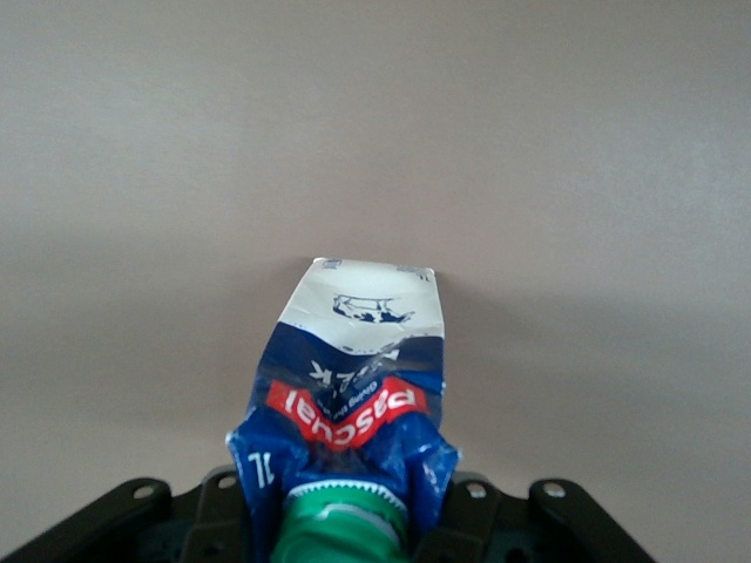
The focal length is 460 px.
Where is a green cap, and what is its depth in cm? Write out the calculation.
Pixel: (340, 521)
Edge pixels: (283, 521), (405, 521)
Apparent size = 405 - 283 = 122 px
True size ≈ 2.6 cm
Distance = focal length · true size / apparent size = 460 · 2.6 / 122 = 9.8 cm
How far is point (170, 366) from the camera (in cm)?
31.8
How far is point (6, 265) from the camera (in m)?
0.311
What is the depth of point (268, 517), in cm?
10.5
